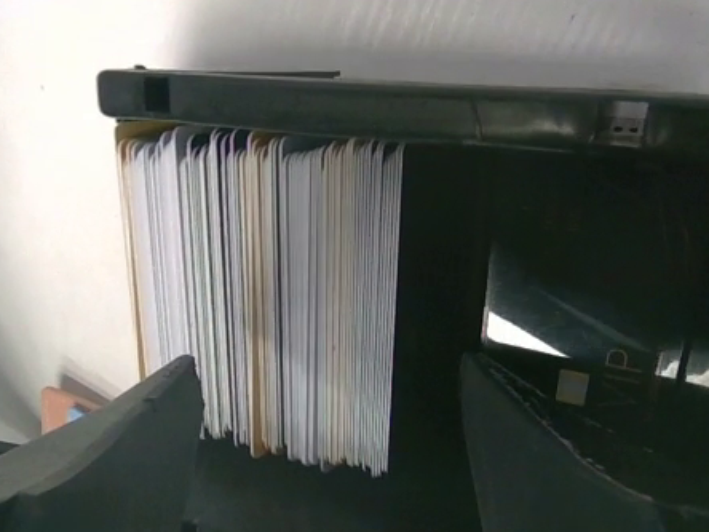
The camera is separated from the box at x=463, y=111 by 0.107 meters.
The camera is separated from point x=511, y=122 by 0.104 meters.
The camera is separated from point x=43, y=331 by 0.291 meters.
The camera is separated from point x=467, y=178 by 0.173 meters.
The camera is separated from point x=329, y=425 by 0.165 meters.
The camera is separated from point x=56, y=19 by 0.236 meters.
